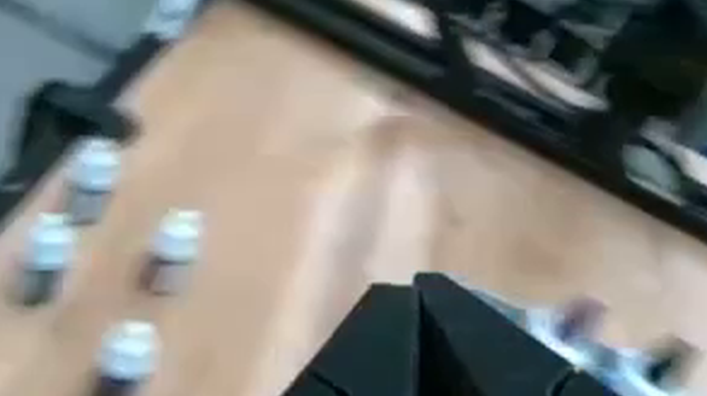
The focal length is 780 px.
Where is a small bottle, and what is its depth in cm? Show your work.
Pixel: (179, 235)
Endpoints: (163, 292), (185, 210)
Apparent size = √((185 - 163)² + (292 - 210)²) = 85 px
True size ≈ 4.4 cm
Distance from the camera = focal length × true size / apparent size = 780 × 4.4 / 85 = 40.4 cm
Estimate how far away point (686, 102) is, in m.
0.633
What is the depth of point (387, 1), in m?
0.731
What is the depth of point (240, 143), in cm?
50.7
